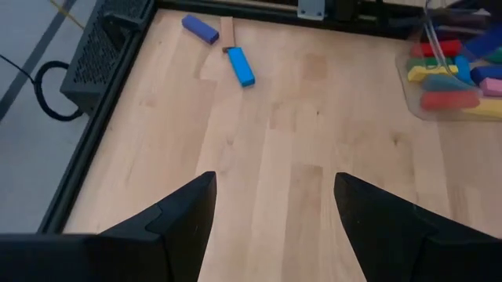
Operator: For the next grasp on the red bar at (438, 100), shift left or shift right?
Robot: right
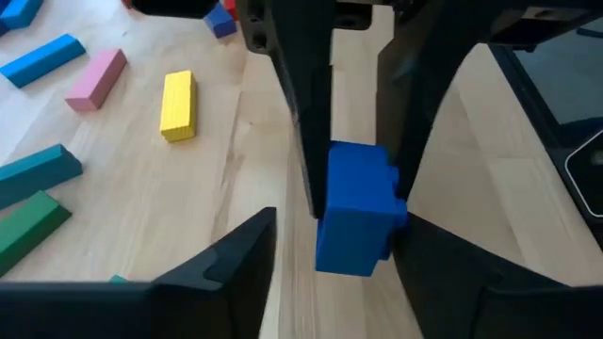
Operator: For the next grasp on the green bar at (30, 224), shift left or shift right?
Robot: left
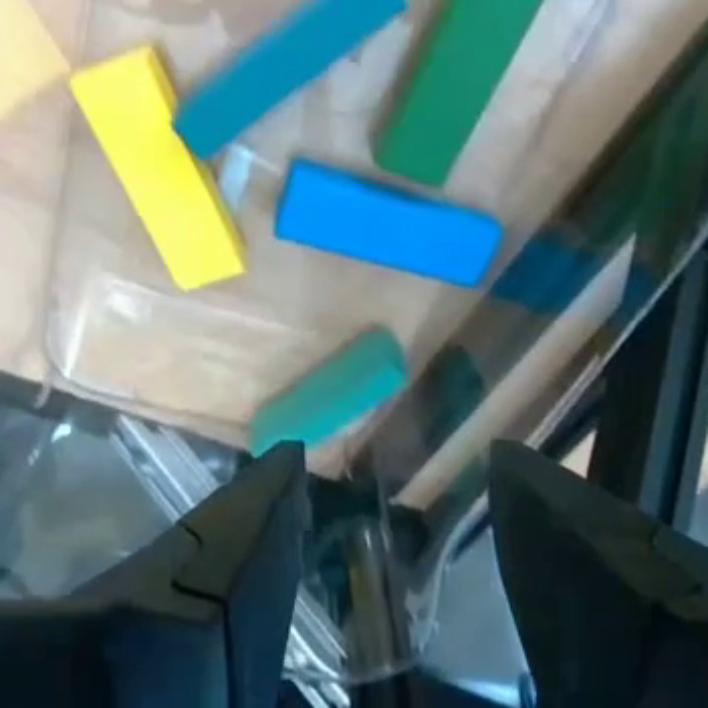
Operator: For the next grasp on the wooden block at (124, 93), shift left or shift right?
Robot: left
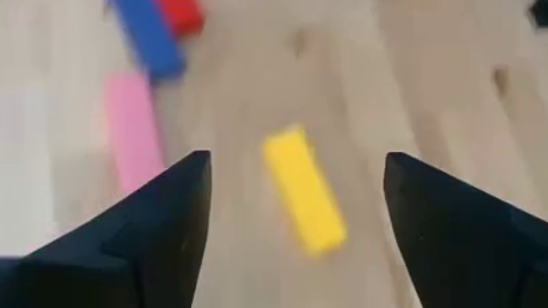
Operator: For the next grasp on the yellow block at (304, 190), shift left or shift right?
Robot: right
